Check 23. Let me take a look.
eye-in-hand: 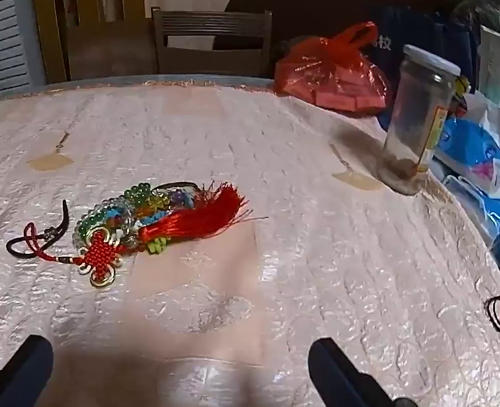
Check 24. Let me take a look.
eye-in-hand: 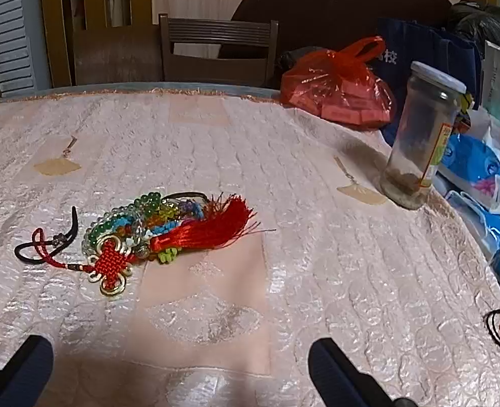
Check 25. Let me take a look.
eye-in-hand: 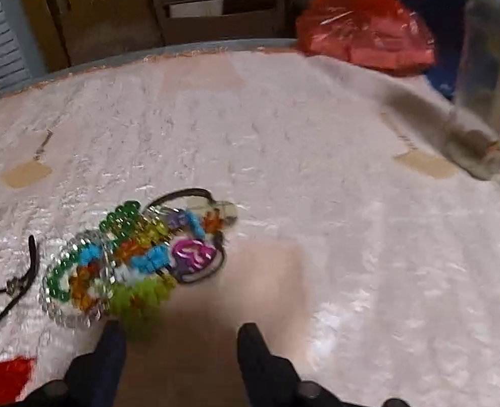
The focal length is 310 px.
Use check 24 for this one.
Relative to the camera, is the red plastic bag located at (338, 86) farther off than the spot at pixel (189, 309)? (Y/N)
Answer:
Y
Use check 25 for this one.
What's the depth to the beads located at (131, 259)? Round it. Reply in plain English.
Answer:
The depth of the beads located at (131, 259) is 16 cm.
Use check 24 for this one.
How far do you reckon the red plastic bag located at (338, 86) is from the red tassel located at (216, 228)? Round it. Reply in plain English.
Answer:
Measured in 3D, the distance from the red plastic bag located at (338, 86) to the red tassel located at (216, 228) is 41 cm.
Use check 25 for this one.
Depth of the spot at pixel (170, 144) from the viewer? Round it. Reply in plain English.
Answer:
The spot at pixel (170, 144) sits 27 cm from the camera.
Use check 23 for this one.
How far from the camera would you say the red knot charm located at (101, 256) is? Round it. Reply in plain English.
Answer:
The range from the camera to the red knot charm located at (101, 256) is 21 cm.
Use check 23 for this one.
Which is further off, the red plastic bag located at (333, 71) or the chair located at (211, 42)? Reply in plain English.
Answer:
As for the red plastic bag located at (333, 71) and the chair located at (211, 42), the farther away is the chair.
